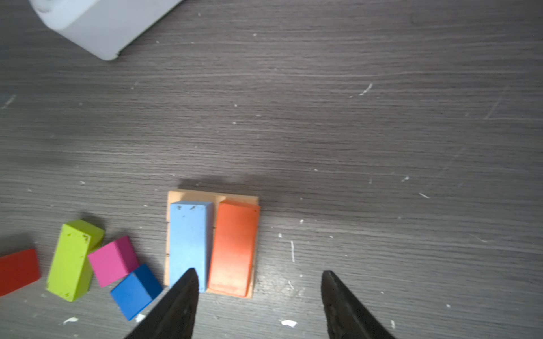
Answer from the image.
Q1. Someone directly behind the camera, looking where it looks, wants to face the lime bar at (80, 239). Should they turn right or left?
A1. Left.

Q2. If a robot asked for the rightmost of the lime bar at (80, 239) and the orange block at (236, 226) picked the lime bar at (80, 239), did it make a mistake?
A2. Yes.

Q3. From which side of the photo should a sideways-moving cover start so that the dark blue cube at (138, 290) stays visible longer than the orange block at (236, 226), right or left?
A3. Right.

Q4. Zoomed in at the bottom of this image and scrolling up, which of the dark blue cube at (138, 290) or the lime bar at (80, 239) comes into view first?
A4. The dark blue cube.

